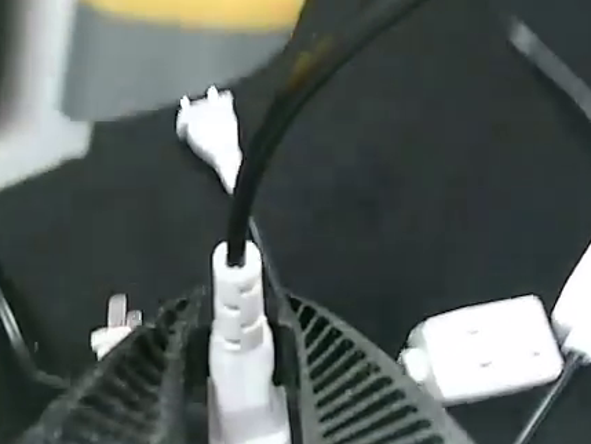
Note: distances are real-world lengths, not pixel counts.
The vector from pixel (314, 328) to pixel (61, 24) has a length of 0.07 m.
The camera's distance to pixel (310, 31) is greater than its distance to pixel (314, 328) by 0.18 m.
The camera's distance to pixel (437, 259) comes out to 0.26 m.
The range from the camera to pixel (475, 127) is 0.29 m.
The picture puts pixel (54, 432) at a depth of 0.09 m.
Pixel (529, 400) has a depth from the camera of 0.24 m.
